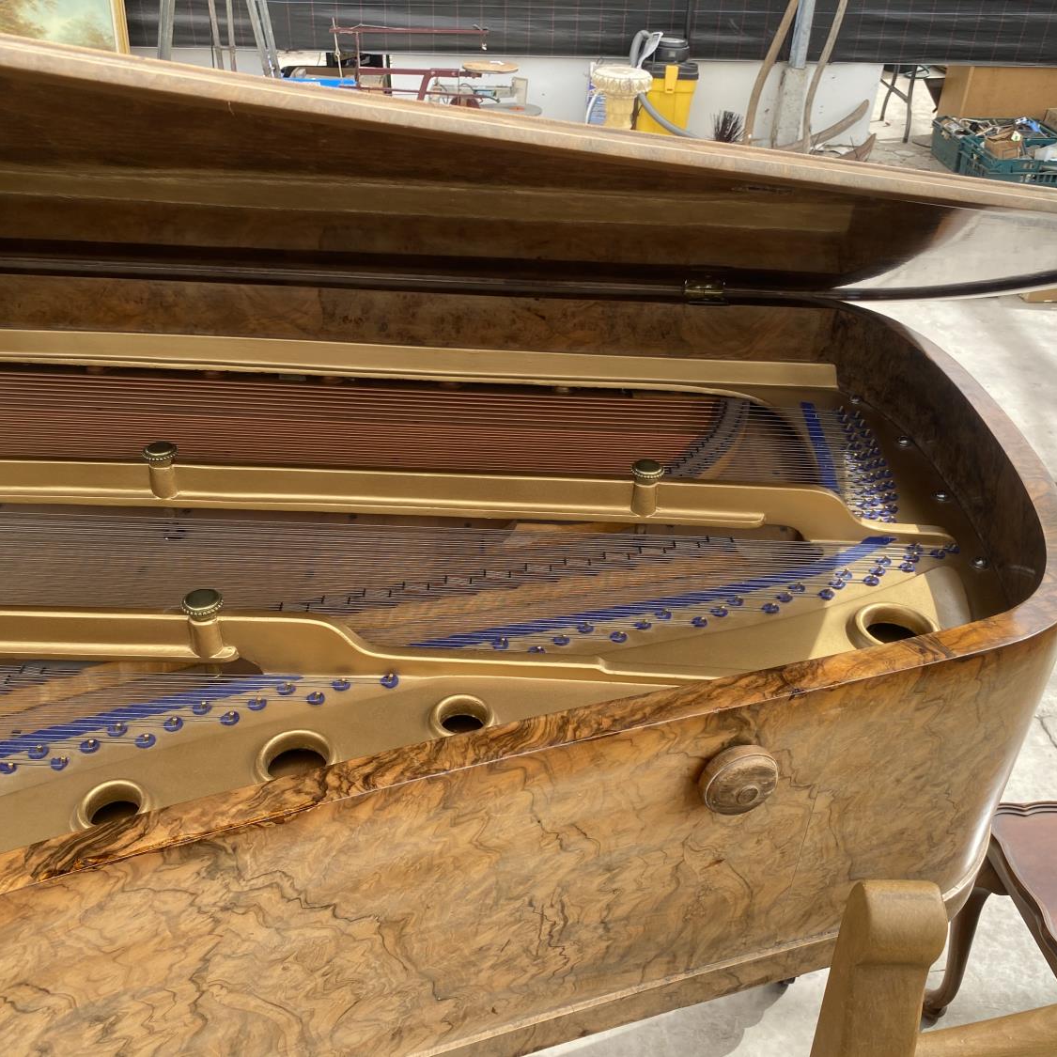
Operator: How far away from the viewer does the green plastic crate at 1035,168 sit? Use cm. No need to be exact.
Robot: 424 centimetres.
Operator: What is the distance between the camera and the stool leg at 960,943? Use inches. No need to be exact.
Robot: I'd estimate 81 inches.
